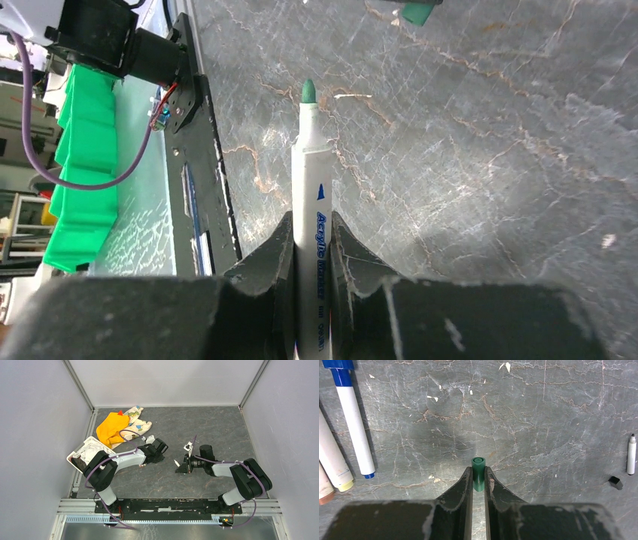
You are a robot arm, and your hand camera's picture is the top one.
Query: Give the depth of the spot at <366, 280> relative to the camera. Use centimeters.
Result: I'd say 7.4 centimeters.
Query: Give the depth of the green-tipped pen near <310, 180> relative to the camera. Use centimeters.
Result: I'd say 9.8 centimeters.
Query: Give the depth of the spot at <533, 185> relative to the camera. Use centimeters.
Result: I'd say 13.9 centimeters.
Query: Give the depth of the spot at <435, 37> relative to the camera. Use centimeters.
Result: I'd say 18.5 centimeters.
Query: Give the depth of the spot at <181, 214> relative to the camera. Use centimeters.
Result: I'd say 37.8 centimeters.
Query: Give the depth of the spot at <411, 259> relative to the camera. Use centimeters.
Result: I'd say 17.2 centimeters.
